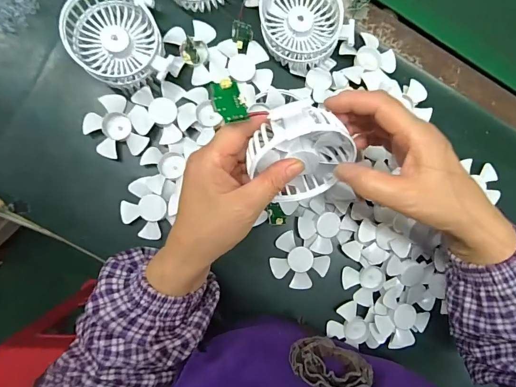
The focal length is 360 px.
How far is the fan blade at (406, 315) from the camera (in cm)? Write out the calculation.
Edge pixels: (397, 281), (397, 349)
True size ≈ 8.4 cm
Size in the image = 349 − 281 = 68 px
Distance = focal length × true size ÷ size in the image = 360 × 8.4 ÷ 68 = 44.5 cm
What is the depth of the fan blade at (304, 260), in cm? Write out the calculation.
Edge pixels: (269, 259), (330, 259)
True size ≈ 7.5 cm
Size in the image = 330 − 269 = 61 px
Distance = focal length × true size ÷ size in the image = 360 × 7.5 ÷ 61 = 44.3 cm
